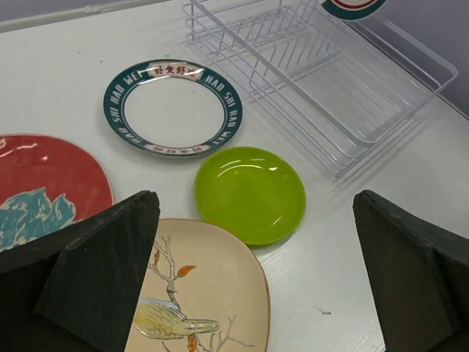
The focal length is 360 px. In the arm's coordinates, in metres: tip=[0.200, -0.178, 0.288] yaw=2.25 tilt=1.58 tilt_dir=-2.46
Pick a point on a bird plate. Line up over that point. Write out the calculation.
Bird plate: pixel (201, 315)
Where the gripper would land: (200, 342)
Gap right in the image: about -0.002 m
Gap up in the image: about 0.026 m
Image right, in the arm's axes = (cos(yaw), sin(yaw)) = (cos(2.25), sin(2.25)) = (-0.628, 0.778)
Image up, in the arm's axes = (-sin(yaw), cos(yaw)) = (-0.778, -0.628)
Move = gap right * image right + gap up * image up = -0.002 * (-0.628, 0.778) + 0.026 * (-0.778, -0.628) = (-0.019, -0.018) m
Goal = tip + move = (0.200, -0.178) + (-0.019, -0.018) = (0.181, -0.196) m
Distance to move = sqrt((-0.019)^2 + (-0.018)^2) = 0.026 m
Lined up before moving (within 0.02 m)? 0.026 >= 0.02, so no
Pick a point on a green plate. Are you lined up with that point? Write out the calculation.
Green plate: pixel (250, 193)
Where the gripper would land: (200, 342)
Gap right in the image: about 0.046 m
Gap up in the image: about 0.185 m
Image right, in the arm's axes = (cos(yaw), sin(yaw)) = (cos(2.25), sin(2.25)) = (-0.628, 0.778)
Image up, in the arm's axes = (-sin(yaw), cos(yaw)) = (-0.778, -0.628)
Move = gap right * image right + gap up * image up = 0.046 * (-0.628, 0.778) + 0.185 * (-0.778, -0.628) = (-0.173, -0.080) m
Goal = tip + move = (0.200, -0.178) + (-0.173, -0.080) = (0.027, -0.258) m
Distance to move = sqrt((-0.173)^2 + (-0.080)^2) = 0.191 m
Lined up (within 0.02 m)? 0.191 >= 0.02, so no
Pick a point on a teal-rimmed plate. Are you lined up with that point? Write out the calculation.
Teal-rimmed plate: pixel (169, 107)
Where the gripper would land: (200, 342)
Gap right in the image: about -0.084 m
Gap up in the image: about 0.320 m
Image right, in the arm's axes = (cos(yaw), sin(yaw)) = (cos(2.25), sin(2.25)) = (-0.628, 0.778)
Image up, in the arm's axes = (-sin(yaw), cos(yaw)) = (-0.778, -0.628)
Move = gap right * image right + gap up * image up = -0.084 * (-0.628, 0.778) + 0.320 * (-0.778, -0.628) = (-0.196, -0.266) m
Goal = tip + move = (0.200, -0.178) + (-0.196, -0.266) = (0.004, -0.444) m
Distance to move = sqrt((-0.196)^2 + (-0.266)^2) = 0.330 m
Lined up (within 0.02 m)? 0.330 >= 0.02, so no
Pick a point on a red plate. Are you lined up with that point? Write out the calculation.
Red plate: pixel (40, 184)
Where the gripper would land: (200, 342)
Gap right in the image: about -0.206 m
Gap up in the image: about 0.156 m
Image right, in the arm's axes = (cos(yaw), sin(yaw)) = (cos(2.25), sin(2.25)) = (-0.628, 0.778)
Image up, in the arm's axes = (-sin(yaw), cos(yaw)) = (-0.778, -0.628)
Move = gap right * image right + gap up * image up = -0.206 * (-0.628, 0.778) + 0.156 * (-0.778, -0.628) = (0.008, -0.258) m
Goal = tip + move = (0.200, -0.178) + (0.008, -0.258) = (0.208, -0.436) m
Distance to move = sqrt(0.008^2 + (-0.258)^2) = 0.258 m
Lined up (within 0.02 m)? 0.258 >= 0.02, so no
